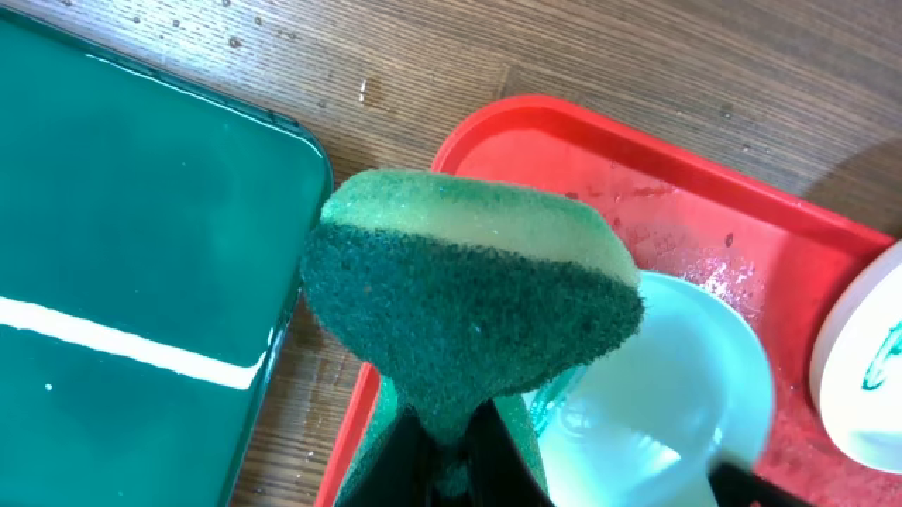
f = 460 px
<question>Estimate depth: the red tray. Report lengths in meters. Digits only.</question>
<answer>0.243</answer>
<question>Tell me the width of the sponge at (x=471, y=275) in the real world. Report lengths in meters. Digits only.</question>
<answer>0.046</answer>
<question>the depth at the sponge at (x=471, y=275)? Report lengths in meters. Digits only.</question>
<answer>0.069</answer>
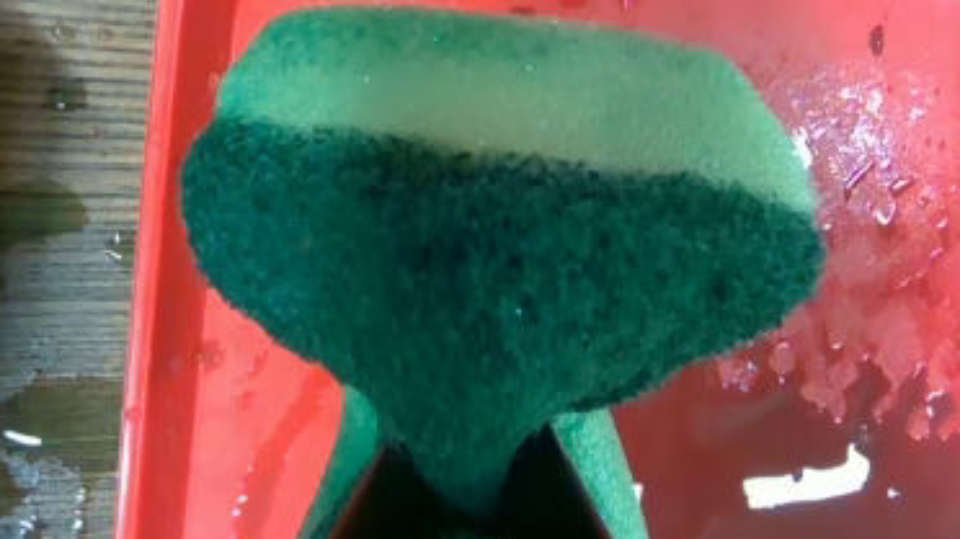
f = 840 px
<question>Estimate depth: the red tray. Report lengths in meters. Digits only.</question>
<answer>0.212</answer>
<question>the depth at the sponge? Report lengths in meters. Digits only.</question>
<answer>0.070</answer>
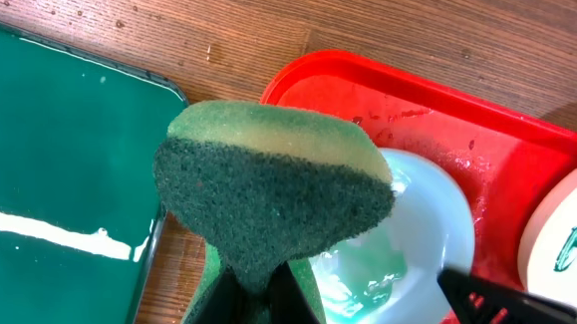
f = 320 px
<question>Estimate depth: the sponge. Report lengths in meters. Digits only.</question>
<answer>0.068</answer>
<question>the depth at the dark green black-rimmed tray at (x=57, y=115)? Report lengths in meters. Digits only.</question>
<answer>0.210</answer>
